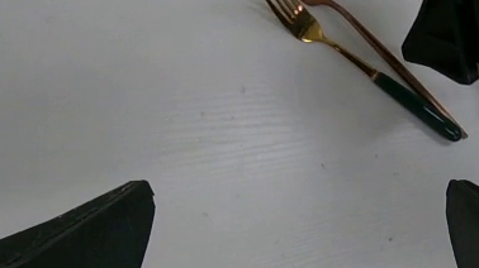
Question: How far apart sideways are the gripper tips and the gold fork at <284, 4>, and in what direction?
Answer: left by 17 millimetres

Question: How far does the hand need to go straight ahead to be even with the gold fork at <284, 4>?
Answer: about 230 millimetres

